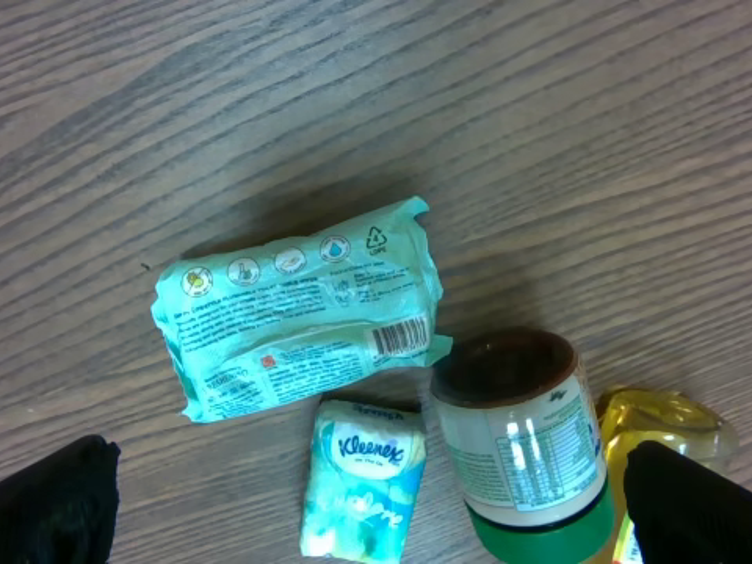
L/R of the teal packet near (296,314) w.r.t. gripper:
left
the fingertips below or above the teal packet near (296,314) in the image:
below
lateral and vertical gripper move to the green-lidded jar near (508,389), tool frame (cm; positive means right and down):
(4.9, 5.2)
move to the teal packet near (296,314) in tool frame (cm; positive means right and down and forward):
(-3.8, 3.2, 11.9)
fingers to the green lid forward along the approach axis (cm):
7.4
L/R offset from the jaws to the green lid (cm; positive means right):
6.0
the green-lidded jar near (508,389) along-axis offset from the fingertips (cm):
9.4
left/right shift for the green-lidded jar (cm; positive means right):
4.9
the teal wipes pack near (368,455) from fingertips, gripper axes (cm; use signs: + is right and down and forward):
(-0.8, 9.8, 10.6)
